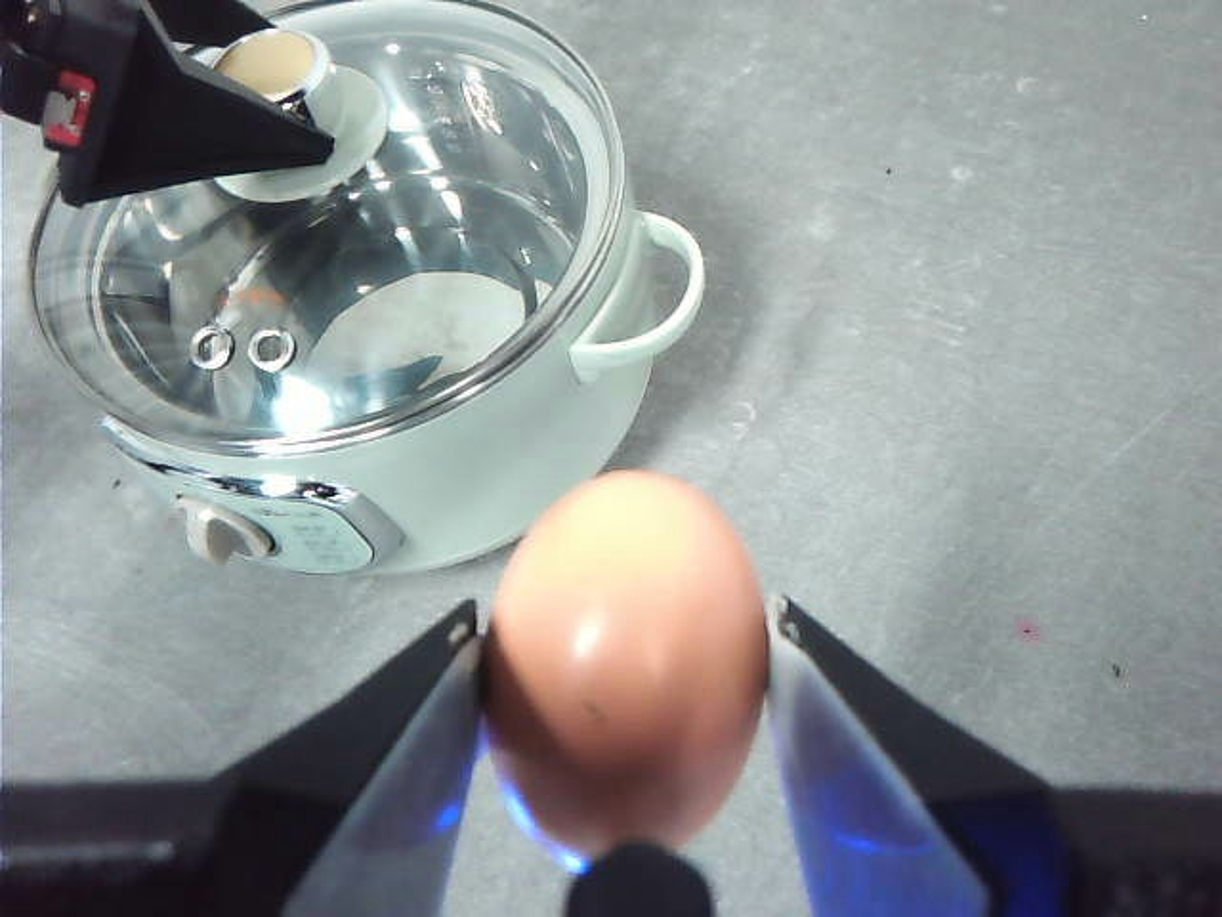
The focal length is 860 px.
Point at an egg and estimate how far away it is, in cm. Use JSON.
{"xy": [625, 650], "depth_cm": 10.9}
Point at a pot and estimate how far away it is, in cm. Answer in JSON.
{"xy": [363, 367], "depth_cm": 44.0}
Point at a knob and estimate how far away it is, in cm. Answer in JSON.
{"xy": [218, 533], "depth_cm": 33.1}
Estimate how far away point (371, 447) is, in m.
0.301
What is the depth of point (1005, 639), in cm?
37.2
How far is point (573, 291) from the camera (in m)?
0.326
